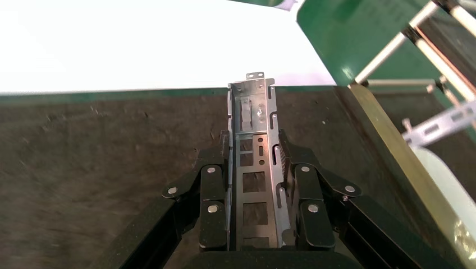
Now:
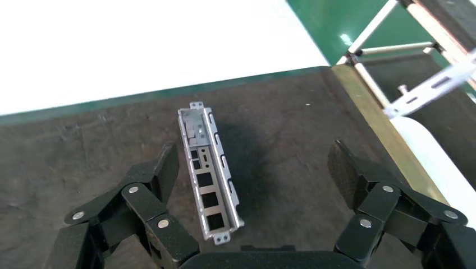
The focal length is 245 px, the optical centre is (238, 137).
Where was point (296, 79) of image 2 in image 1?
[311, 95]
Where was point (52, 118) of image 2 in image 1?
[36, 105]
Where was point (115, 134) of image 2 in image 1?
[107, 130]
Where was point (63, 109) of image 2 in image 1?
[50, 96]
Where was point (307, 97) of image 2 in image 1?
[323, 114]
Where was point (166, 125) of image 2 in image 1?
[168, 127]
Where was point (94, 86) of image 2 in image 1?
[92, 78]
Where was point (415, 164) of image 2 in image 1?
[440, 198]
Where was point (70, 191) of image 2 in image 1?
[41, 192]
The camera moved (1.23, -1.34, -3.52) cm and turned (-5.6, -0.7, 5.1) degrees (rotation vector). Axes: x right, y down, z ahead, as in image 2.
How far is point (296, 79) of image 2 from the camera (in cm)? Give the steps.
Match in image 1: (311, 95)
Lens distortion: small
With the camera's turn undone = (311, 95) rotated by (5.6, 0.7, -5.1) degrees = (311, 63)
Disparity in y = 63 - 79 = -16 px
Pixels from centre = 63 - 137 = -74 px
Depth = (focal length × move down - pixels from centre × move ahead) / disparity = (245 × (-1.34) - (-74) × (-3.52)) / (-16) = (-328.3 - 260.48) / (-16) = -588.78 / (-16) = 36.8 cm
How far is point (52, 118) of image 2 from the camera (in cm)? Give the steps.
Match in image 1: (36, 105)
Lens distortion: small
With the camera's turn undone = (36, 105) rotated by (5.6, 0.7, -5.1) degrees = (35, 99)
Disparity in y = 99 - 118 = -19 px
Pixels from centre = 99 - 137 = -38 px
Depth = (focal length × move down - pixels from centre × move ahead) / disparity = (245 × (-1.34) - (-38) × (-3.52)) / (-19) = (-328.3 - 133.76) / (-19) = -462.06 / (-19) = 24.3 cm
